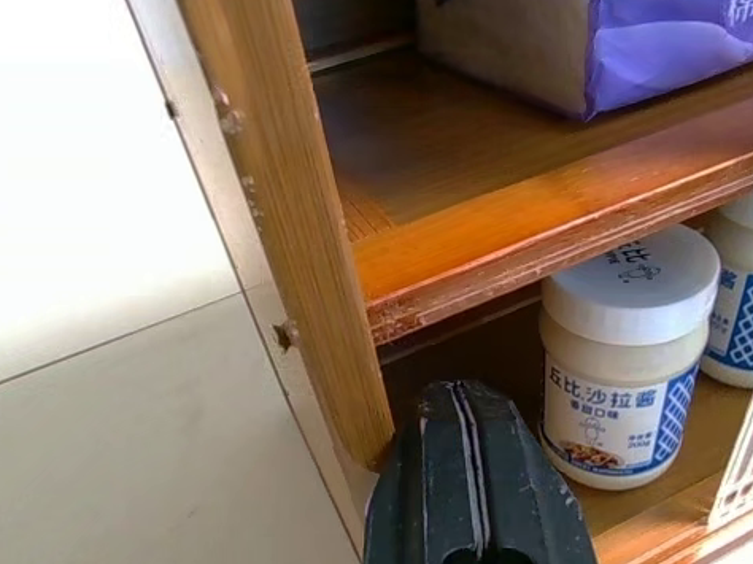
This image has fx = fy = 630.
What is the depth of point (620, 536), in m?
0.215
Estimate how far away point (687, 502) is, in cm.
22.1
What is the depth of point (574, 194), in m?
0.120
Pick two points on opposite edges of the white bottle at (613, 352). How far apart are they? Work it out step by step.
Actual span ≈ 4.7 cm
Endpoints: (542, 341), (695, 366)
Apparent span = √((695 − 542)² + (366 − 341)²) = 155 px
